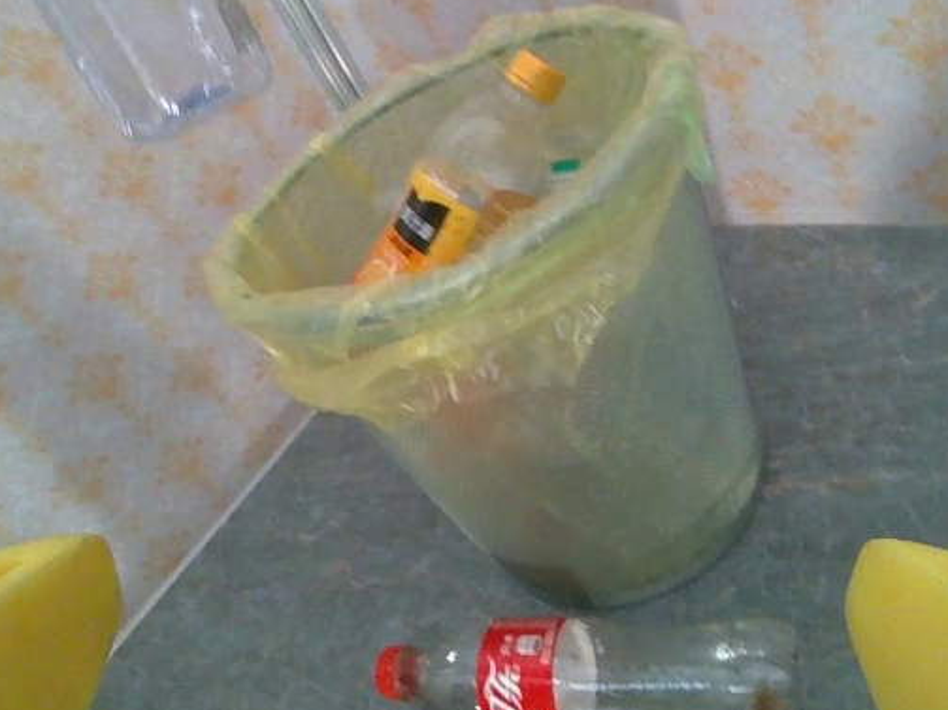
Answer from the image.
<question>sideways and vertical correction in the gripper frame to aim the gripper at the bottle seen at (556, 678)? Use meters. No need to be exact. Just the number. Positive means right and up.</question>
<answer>0.04, -0.27</answer>
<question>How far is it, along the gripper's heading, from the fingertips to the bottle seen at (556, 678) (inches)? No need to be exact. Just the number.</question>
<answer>7</answer>
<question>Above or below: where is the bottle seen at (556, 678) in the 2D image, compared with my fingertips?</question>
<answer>below</answer>
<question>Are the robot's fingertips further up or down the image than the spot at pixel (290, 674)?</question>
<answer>up</answer>
